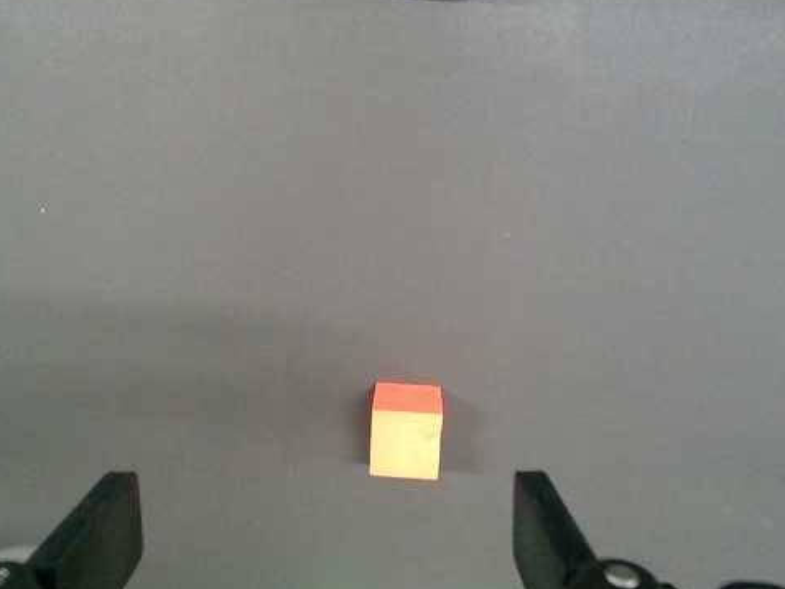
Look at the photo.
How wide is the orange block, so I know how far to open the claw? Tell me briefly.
60 mm wide.

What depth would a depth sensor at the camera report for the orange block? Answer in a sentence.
I'd say 567 mm.

